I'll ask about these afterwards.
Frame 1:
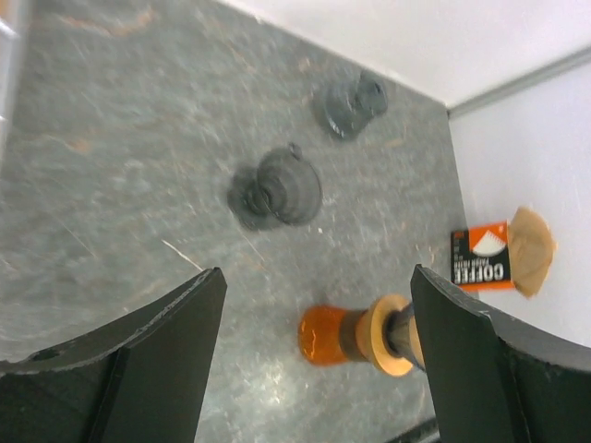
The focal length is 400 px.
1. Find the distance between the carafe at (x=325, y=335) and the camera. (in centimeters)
54.5 cm
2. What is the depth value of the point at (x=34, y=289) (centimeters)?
39.6 cm
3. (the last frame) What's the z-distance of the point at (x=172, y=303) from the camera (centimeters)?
10.4 cm
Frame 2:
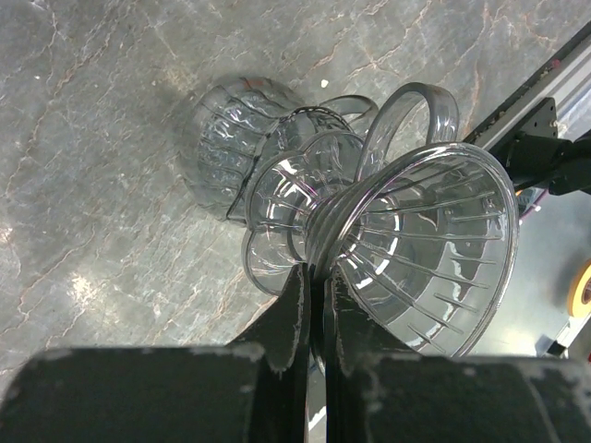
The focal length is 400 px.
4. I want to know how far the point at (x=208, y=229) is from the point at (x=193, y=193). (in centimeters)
3.2 cm
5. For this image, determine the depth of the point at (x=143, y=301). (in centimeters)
30.5 cm
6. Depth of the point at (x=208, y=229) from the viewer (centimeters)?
31.7 cm
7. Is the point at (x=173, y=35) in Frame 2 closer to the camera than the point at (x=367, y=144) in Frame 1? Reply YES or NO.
YES
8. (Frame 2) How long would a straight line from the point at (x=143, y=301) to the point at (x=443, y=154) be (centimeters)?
24.9 cm
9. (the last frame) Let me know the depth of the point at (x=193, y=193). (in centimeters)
30.2 cm
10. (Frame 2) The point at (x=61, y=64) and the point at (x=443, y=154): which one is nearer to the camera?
the point at (x=443, y=154)
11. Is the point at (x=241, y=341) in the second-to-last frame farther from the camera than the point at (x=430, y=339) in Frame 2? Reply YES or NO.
YES
